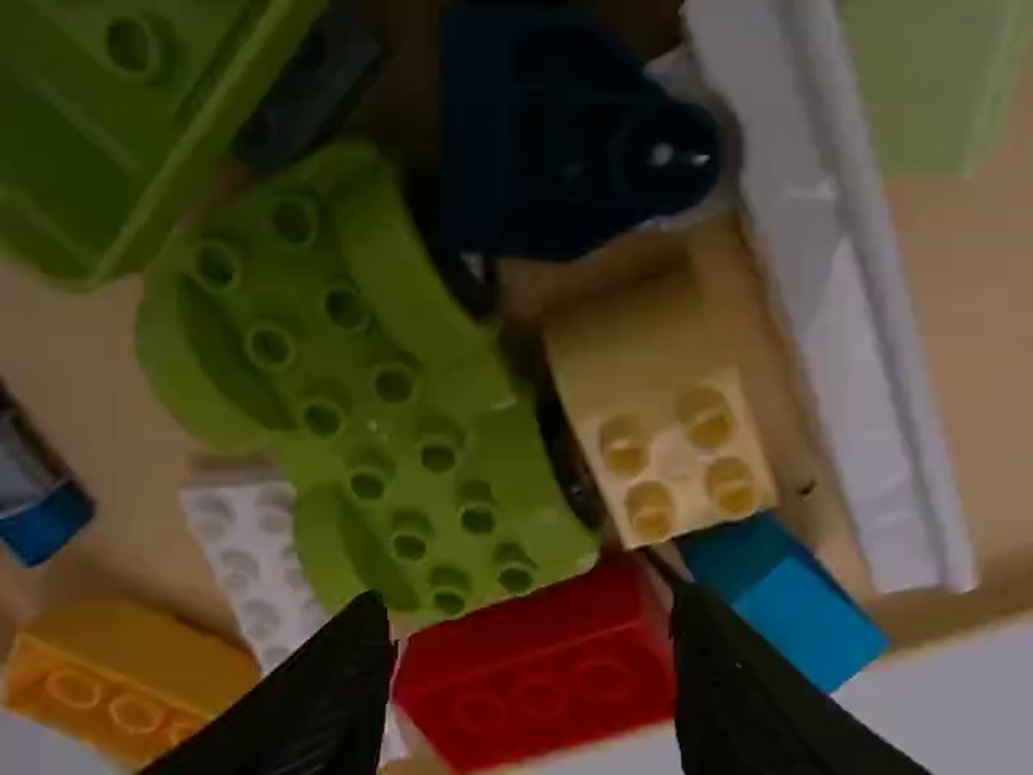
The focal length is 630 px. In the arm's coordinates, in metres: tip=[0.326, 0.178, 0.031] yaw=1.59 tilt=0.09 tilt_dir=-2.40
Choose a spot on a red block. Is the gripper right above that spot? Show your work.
Red block: pixel (557, 669)
Spot straight below the gripper: (541, 516)
Error right in the image ≈ 0.003 m
Error up in the image ≈ -0.043 m
Image right, in the arm's axes = (cos(yaw), sin(yaw)) = (cos(1.59), sin(1.59)) = (-0.019, 1.000)
Image up, in the arm's axes = (-sin(yaw), cos(yaw)) = (-1.000, -0.019)
Move = error right * image right + error up * image up = 0.003 * (-0.019, 1.000) + (-0.043) * (-1.000, -0.019) = (0.043, 0.004) m
New position = tip + move = (0.326, 0.178) + (0.043, 0.004) = (0.369, 0.182) m
Distance to move = sqrt(0.043^2 + 0.004^2) = 0.043 m
Lined up (within 0.02 m)? 0.043 >= 0.02, so no
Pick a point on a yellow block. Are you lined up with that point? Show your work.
Yellow block: pixel (643, 364)
Spot straight below the gripper: (541, 516)
Error right in the image ≈ 0.018 m
Error up in the image ≈ 0.029 m
Image right, in the arm's axes = (cos(yaw), sin(yaw)) = (cos(1.59), sin(1.59)) = (-0.019, 1.000)
Image up, in the arm's axes = (-sin(yaw), cos(yaw)) = (-1.000, -0.019)
Move = error right * image right + error up * image up = 0.018 * (-0.019, 1.000) + 0.029 * (-1.000, -0.019) = (-0.029, 0.017) m
New position = tip + move = (0.326, 0.178) + (-0.029, 0.017) = (0.297, 0.195) m
Distance to move = sqrt((-0.029)^2 + 0.017^2) = 0.034 m
Lined up (within 0.02 m)? 0.034 >= 0.02, so no
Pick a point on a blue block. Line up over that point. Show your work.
Blue block: pixel (41, 528)
Spot straight below the gripper: (541, 516)
Error right in the image ≈ -0.119 m
Error up in the image ≈ -0.017 m
Image right, in the arm's axes = (cos(yaw), sin(yaw)) = (cos(1.59), sin(1.59)) = (-0.019, 1.000)
Image up, in the arm's axes = (-sin(yaw), cos(yaw)) = (-1.000, -0.019)
Move = error right * image right + error up * image up = -0.119 * (-0.019, 1.000) + (-0.017) * (-1.000, -0.019) = (0.019, -0.119) m
New position = tip + move = (0.326, 0.178) + (0.019, -0.119) = (0.345, 0.059) m
Distance to move = sqrt(0.019^2 + (-0.119)^2) = 0.121 m
Lined up before moving (within 0.02 m)? 0.121 >= 0.02, so no
